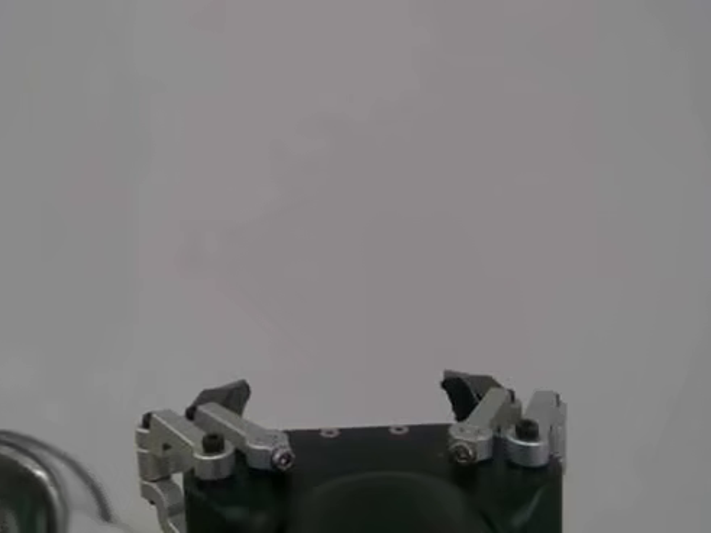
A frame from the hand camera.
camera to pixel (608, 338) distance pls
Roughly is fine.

383 mm.

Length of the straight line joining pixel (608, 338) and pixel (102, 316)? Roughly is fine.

517 mm.

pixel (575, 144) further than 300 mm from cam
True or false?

True.

